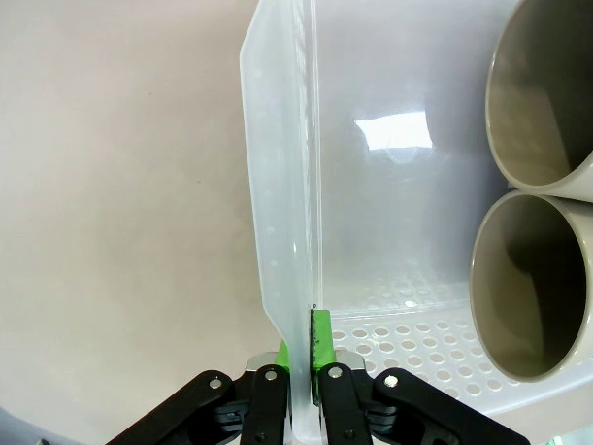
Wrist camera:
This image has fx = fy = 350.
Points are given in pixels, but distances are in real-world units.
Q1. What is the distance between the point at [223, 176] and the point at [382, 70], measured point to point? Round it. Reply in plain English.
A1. They're about 4 inches apart.

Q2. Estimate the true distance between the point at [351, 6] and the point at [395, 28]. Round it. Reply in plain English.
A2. About 1 inch, straight-line.

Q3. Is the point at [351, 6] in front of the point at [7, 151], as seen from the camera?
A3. Yes

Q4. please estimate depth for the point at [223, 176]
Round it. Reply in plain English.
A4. Estimated at 7 inches.

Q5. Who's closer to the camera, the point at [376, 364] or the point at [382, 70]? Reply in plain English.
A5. It looks like the point at [382, 70] is nearer.

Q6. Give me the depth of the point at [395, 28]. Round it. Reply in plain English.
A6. It's roughly 6 inches from the lens.

